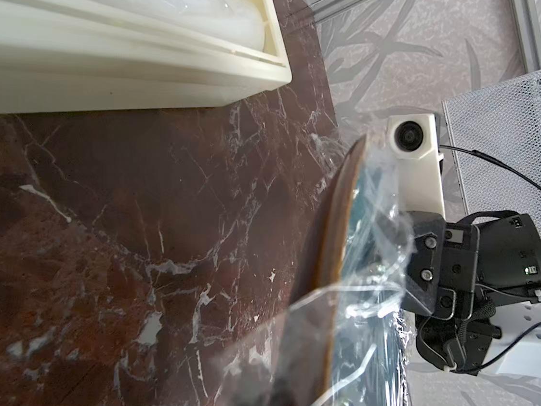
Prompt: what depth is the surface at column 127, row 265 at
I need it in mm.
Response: 198

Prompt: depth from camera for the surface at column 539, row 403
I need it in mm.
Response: 679

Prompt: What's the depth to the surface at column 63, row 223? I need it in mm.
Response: 170

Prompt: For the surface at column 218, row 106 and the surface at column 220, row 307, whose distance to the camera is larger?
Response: surface at column 218, row 106

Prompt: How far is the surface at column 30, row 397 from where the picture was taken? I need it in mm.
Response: 146

